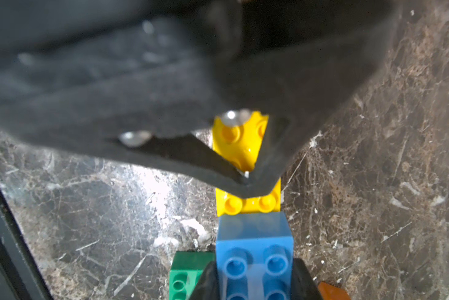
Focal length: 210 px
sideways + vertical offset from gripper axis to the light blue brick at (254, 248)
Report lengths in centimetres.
0.1 cm to the left, 1.6 cm up.

